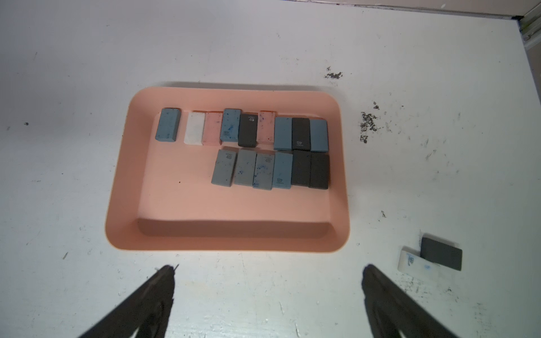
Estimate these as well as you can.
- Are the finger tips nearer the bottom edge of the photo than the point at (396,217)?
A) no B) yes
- B)
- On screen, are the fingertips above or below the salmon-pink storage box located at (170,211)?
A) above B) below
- B)
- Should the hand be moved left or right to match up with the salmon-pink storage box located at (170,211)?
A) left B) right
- A)
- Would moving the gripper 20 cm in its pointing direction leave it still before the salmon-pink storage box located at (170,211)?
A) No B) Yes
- A)
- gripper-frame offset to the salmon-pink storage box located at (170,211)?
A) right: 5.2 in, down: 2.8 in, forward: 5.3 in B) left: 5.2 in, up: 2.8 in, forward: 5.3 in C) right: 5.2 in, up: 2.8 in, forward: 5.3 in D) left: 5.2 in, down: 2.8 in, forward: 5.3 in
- D)
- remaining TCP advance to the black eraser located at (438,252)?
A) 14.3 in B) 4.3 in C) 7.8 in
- B)
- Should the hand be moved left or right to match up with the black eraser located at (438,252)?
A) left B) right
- B)
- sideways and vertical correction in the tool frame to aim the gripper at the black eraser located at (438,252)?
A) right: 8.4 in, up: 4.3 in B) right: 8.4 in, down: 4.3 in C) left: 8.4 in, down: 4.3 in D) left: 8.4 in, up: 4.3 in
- B)
